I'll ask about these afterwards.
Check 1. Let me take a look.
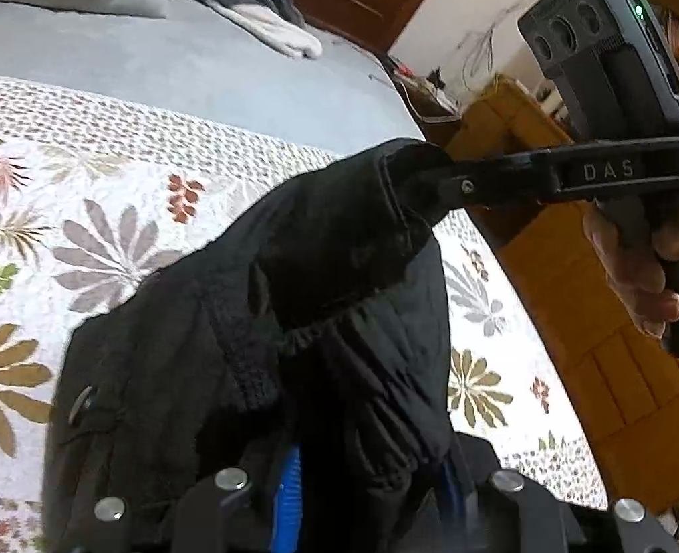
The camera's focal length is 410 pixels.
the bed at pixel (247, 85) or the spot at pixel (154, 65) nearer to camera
The spot at pixel (154, 65)

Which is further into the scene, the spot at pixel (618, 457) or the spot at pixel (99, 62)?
The spot at pixel (618, 457)

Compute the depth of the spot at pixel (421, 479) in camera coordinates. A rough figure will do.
~0.09 meters

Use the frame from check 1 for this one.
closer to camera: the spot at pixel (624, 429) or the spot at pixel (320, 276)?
The spot at pixel (320, 276)

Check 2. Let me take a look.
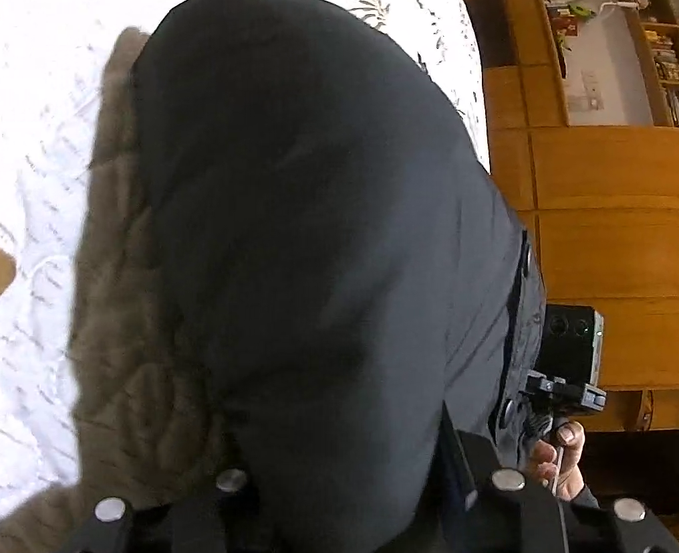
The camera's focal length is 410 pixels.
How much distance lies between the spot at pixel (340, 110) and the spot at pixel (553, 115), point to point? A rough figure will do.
~1.82 meters

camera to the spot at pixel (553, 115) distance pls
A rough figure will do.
~1.52 meters

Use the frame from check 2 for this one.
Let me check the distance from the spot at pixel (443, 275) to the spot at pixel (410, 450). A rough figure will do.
~0.04 meters

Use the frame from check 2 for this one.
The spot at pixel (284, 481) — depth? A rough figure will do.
~0.09 meters

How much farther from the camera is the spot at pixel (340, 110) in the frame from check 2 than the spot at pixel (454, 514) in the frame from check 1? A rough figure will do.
0.02 meters

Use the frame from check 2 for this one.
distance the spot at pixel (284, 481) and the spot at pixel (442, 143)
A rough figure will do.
~0.10 meters

